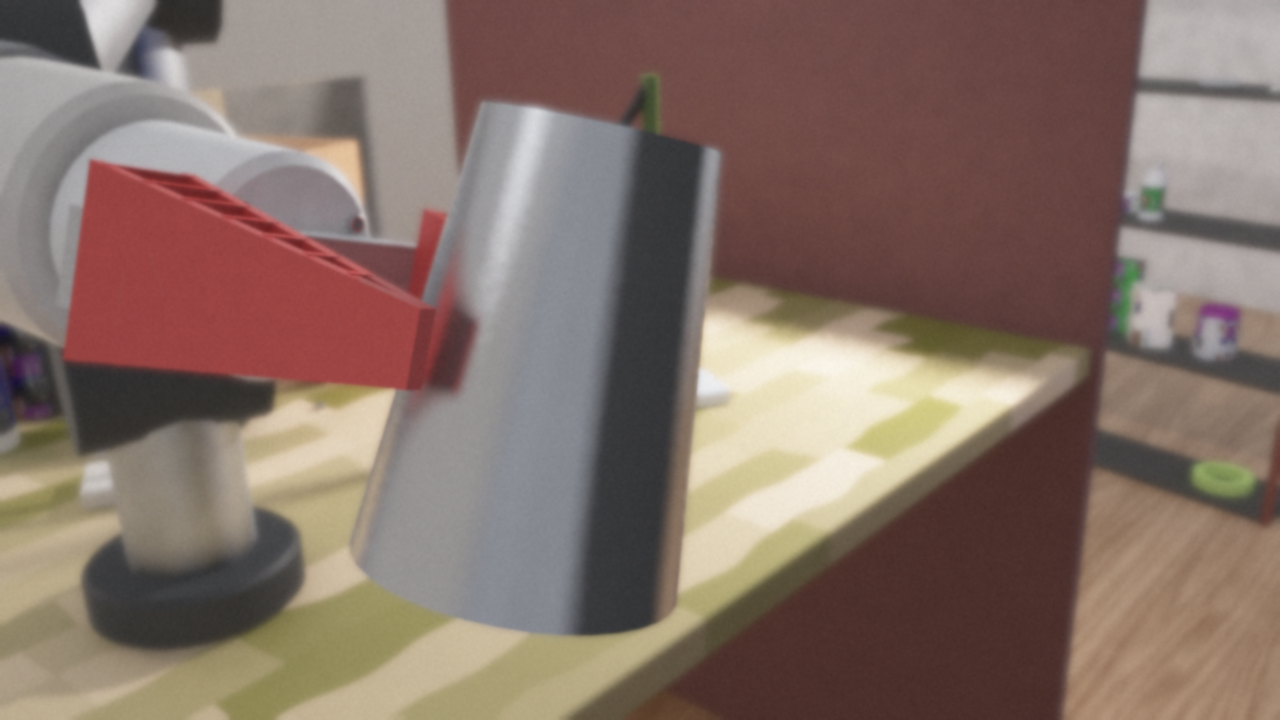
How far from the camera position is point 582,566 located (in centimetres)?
19.7

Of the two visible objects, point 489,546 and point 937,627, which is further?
point 937,627

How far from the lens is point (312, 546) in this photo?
0.807m

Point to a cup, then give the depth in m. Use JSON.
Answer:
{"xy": [552, 383], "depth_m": 0.193}

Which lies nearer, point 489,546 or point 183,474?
point 489,546

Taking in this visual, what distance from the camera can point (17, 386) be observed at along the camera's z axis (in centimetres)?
103.4

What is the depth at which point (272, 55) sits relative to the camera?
410.8 centimetres

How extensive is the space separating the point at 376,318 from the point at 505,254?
0.025 metres

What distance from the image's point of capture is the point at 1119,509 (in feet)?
7.576

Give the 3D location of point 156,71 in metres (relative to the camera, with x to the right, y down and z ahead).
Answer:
(-0.263, -0.157, 0.611)

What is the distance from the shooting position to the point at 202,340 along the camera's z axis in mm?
205

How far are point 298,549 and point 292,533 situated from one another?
0.017 metres

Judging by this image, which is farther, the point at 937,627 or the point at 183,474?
the point at 937,627

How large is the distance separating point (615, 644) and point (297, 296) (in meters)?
0.518

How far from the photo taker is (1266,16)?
338.6 centimetres

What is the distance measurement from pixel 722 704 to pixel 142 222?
1592 mm

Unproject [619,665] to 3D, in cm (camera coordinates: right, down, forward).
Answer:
(-1.2, 17.9, 65.9)

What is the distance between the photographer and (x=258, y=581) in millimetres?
699
